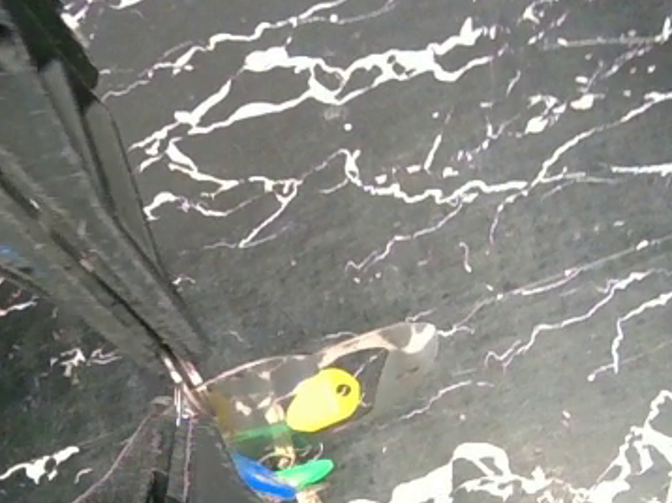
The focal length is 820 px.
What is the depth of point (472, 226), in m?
0.347
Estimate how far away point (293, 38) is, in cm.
39.9
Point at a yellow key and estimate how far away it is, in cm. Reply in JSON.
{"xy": [325, 400], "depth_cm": 33.5}
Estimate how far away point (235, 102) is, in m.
0.397
